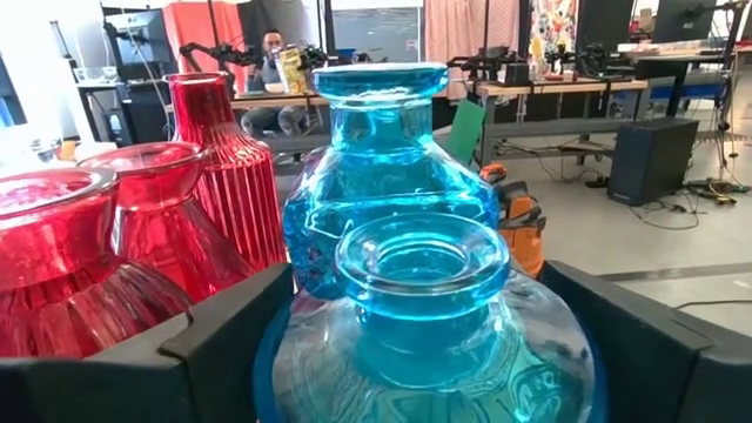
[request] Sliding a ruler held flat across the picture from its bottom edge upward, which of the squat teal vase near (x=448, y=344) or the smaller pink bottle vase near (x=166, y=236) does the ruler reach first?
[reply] The squat teal vase
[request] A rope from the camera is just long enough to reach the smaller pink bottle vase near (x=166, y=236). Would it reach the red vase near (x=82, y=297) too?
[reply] Yes
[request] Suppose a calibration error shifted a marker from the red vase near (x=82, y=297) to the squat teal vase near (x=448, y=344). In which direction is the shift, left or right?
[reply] Right
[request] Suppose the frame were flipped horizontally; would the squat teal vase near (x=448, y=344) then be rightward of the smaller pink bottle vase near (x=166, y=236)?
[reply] No
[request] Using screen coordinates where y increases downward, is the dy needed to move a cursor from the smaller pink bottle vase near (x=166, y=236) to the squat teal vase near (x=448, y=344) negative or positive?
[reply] Positive
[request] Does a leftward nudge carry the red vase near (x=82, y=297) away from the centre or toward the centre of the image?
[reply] Away from the centre
